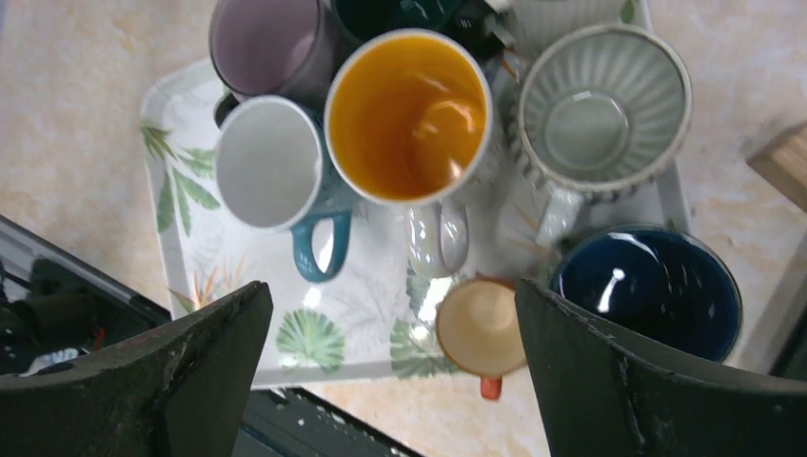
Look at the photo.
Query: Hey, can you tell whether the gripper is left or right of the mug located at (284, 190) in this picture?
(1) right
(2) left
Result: 1
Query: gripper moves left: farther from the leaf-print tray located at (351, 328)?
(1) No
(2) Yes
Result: 1
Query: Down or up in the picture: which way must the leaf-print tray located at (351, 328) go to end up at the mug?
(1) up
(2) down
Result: 1
